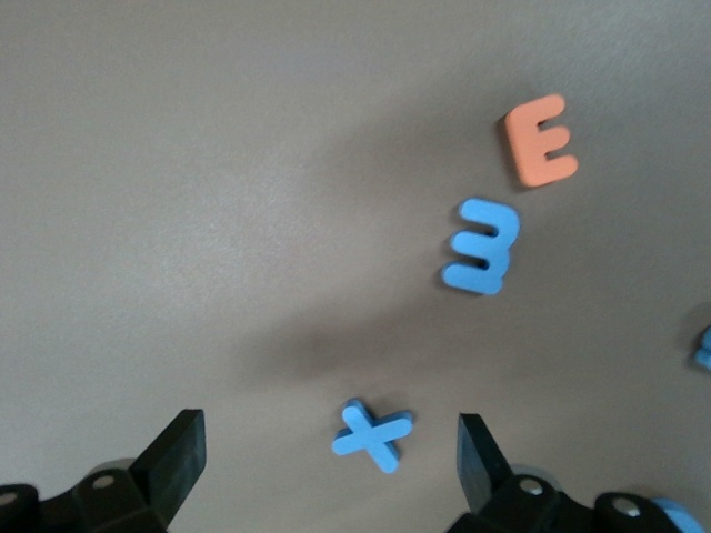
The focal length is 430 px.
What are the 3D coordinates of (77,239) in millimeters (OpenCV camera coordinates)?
(-128, -15, 193)

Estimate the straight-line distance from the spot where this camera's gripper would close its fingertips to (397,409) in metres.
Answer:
0.045

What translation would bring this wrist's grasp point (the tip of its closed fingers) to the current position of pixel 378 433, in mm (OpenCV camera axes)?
(19, 11, 30)

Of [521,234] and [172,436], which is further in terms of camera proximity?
[521,234]

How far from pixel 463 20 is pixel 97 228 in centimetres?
17.9

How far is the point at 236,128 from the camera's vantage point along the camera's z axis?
0.590 ft

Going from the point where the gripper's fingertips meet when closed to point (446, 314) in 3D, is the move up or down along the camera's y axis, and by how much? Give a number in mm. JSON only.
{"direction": "up", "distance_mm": 43}

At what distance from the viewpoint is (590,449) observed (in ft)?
0.645

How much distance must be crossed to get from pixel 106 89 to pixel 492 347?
0.200m

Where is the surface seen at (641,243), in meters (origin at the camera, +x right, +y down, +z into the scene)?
(0.118, -0.012, 0.178)

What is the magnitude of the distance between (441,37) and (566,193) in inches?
3.17

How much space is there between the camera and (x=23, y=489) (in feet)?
0.330

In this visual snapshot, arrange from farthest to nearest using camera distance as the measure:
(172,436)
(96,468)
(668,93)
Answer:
1. (96,468)
2. (668,93)
3. (172,436)

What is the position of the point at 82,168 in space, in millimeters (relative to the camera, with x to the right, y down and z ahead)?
(-121, -45, 187)

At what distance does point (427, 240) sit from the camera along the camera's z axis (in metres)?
0.184

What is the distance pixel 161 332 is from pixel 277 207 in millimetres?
81

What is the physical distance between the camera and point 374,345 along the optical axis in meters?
0.194

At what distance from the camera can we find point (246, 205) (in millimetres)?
186

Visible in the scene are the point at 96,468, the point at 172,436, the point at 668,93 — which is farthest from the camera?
the point at 96,468

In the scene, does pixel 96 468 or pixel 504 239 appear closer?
pixel 504 239

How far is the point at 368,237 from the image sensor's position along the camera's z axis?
0.185 meters

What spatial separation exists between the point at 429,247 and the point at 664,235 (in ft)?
0.319

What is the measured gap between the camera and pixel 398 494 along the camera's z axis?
207 millimetres

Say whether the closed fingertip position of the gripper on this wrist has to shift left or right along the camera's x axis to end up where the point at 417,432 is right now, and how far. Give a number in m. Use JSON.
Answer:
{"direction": "right", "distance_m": 0.038}

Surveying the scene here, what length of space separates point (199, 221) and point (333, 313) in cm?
7.2

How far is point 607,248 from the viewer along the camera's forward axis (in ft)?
0.588

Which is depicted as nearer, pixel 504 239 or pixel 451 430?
pixel 504 239
